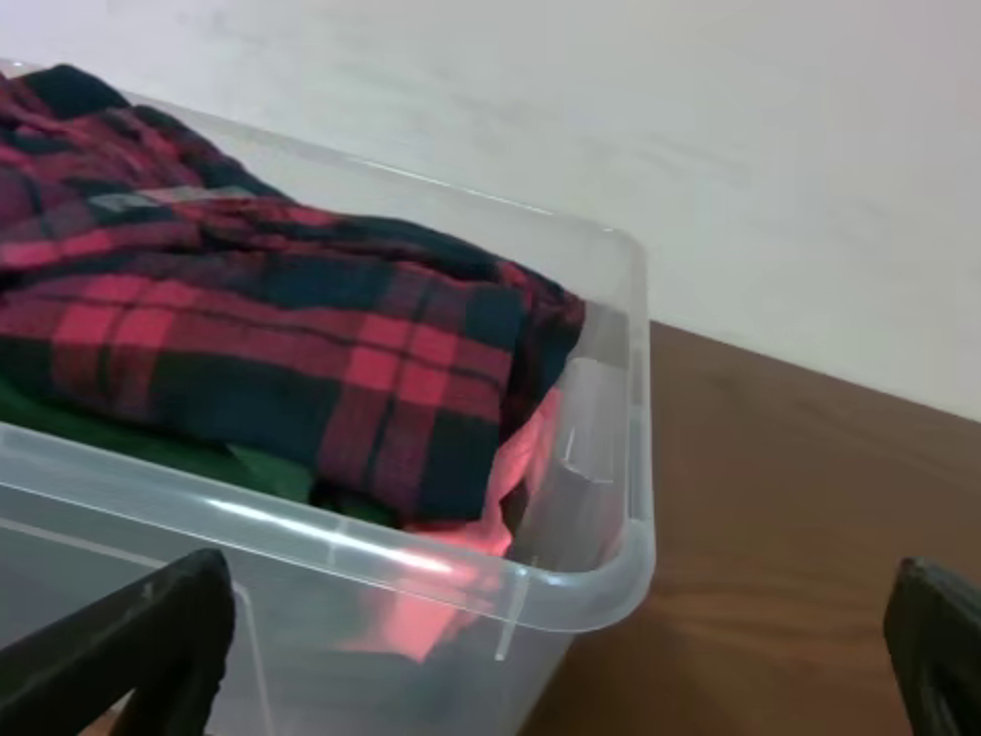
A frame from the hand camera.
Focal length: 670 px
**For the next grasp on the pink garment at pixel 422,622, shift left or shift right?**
The answer is left.

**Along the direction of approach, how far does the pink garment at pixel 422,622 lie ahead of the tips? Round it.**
6 cm in the pointing direction.

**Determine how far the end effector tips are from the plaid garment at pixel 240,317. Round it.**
The gap is 15 cm.

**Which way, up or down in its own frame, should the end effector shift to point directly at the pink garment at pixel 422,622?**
For pointing at the pink garment at pixel 422,622, the required vertical shift in the gripper frame is down.

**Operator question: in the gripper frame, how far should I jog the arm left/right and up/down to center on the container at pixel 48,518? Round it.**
The sideways and vertical offset from the gripper's axis to the container at pixel 48,518 is 13 cm left and 4 cm down.

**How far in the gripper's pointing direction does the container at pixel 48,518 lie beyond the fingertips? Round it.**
Approximately 7 cm.

